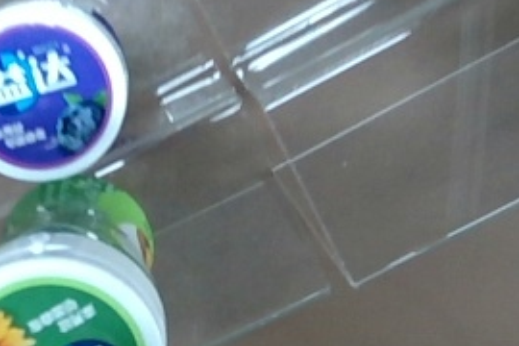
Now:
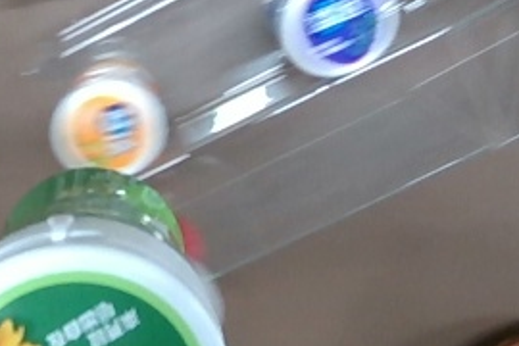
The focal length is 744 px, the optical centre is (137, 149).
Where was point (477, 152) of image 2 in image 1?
[369, 256]
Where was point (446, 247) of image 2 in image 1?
out of view
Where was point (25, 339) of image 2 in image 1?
moved
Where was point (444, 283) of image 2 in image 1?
out of view
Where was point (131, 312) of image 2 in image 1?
moved
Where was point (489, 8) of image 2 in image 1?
[376, 57]
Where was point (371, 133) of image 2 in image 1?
[220, 230]
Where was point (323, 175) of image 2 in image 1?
hidden
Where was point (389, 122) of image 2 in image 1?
[244, 214]
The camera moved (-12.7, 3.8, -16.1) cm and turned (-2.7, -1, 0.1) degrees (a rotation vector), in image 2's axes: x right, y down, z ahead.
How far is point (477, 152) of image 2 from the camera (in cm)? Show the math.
Match in image 1: (369, 256)
Lens distortion: small
Corrected for the turn = (369, 256) rotated by (2.7, 1, -0.1) degrees = (382, 221)
Parallax in x = 382 - 477 = -95 px
Pixels from centre = 382 - 137 = 245 px
Depth = (focal length * move right - pixels from centre * move ahead) / parallax = (744 * (-12.7) - 245 * (-16.1)) / (-95) = (-9448.8 - (-3944.5)) / (-95) = -5504.3 / (-95) = 57.9 cm
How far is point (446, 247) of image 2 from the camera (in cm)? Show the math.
Match in image 1: out of view, so can't triangulate
Depth ~ 59.5 cm
